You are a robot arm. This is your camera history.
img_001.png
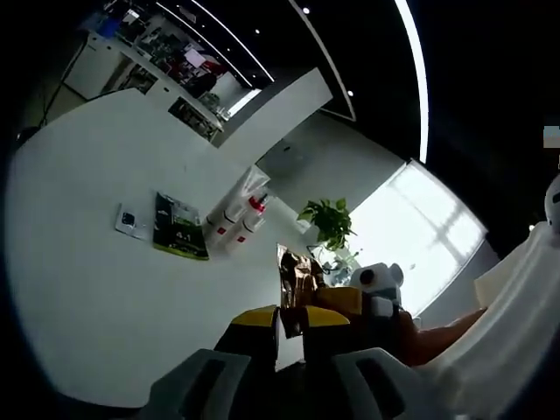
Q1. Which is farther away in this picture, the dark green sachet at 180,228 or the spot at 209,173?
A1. the spot at 209,173

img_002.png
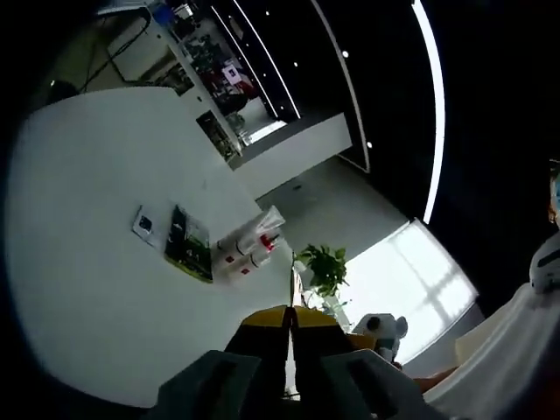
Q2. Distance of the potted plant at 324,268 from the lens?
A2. 1.14 metres

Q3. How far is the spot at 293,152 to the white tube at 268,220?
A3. 2.61 metres

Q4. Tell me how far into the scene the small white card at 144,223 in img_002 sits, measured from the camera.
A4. 0.23 metres

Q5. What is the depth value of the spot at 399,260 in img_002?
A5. 2.25 metres

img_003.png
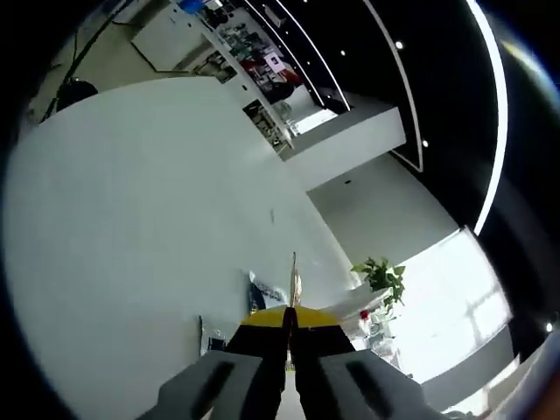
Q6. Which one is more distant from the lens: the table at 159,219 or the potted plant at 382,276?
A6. the potted plant

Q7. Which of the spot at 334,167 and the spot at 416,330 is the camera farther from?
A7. the spot at 334,167

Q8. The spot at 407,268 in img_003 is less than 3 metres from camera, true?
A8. yes

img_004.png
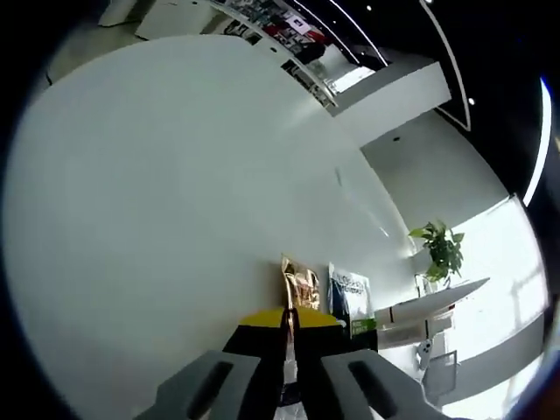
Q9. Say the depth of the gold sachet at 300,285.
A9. 0.13 metres

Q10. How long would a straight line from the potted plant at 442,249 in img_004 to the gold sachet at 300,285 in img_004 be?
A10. 1.02 metres

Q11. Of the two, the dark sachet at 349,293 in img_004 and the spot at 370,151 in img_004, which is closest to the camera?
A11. the dark sachet at 349,293 in img_004

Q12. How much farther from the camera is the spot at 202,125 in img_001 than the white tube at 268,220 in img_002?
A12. 2.67 metres

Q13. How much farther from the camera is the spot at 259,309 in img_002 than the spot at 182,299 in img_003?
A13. 0.31 metres

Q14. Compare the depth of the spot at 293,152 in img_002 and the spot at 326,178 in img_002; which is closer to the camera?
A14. the spot at 293,152 in img_002

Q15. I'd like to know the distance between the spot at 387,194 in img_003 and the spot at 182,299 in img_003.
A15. 3.28 metres

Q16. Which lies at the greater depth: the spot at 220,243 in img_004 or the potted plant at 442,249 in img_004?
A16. the potted plant at 442,249 in img_004

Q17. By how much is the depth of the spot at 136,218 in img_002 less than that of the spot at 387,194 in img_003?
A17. 2.62 metres

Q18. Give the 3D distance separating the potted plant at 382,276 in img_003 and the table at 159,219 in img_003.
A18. 1.12 metres

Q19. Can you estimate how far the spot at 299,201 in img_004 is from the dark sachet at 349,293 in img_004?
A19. 0.12 metres

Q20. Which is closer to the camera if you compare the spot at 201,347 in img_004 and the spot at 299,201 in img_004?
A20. the spot at 201,347 in img_004

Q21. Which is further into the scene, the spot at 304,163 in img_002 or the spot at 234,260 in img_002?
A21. the spot at 304,163 in img_002

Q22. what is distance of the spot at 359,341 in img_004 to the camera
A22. 0.17 metres

